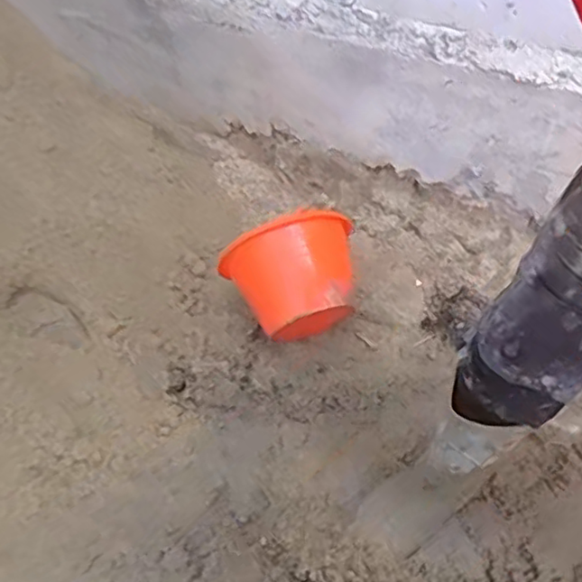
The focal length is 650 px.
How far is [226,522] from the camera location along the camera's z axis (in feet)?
3.176

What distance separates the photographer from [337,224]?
1.072 metres

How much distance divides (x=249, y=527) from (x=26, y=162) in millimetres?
760

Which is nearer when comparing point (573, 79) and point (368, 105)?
point (573, 79)

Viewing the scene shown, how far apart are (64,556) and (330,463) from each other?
15.88 inches

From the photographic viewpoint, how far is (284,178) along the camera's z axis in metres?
1.336

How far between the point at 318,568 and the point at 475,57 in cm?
80.9

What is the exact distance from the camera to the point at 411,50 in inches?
42.61

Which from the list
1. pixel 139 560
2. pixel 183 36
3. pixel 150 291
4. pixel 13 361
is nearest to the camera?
pixel 139 560

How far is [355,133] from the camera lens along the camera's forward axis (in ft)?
4.006

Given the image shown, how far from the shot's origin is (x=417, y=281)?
1.257 m

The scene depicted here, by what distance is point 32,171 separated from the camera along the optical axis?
3.983 ft

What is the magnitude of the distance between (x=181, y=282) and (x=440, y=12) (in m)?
0.648

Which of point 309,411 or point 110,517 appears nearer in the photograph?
point 110,517

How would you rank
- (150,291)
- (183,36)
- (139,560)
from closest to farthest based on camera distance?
(139,560), (150,291), (183,36)

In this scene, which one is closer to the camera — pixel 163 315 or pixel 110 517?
pixel 110 517

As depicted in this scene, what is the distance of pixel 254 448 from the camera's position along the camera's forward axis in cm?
105.0

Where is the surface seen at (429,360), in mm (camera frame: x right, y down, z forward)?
(251, 126, 1146)

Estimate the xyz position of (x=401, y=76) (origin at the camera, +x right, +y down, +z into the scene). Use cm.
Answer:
(19.2, -36.8, 110.9)

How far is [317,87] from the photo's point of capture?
1.194 meters

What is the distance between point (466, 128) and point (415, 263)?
28.0 centimetres

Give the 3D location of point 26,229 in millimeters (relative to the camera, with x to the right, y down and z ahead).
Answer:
(-446, -103, 1149)

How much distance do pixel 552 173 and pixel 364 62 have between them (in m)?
0.380
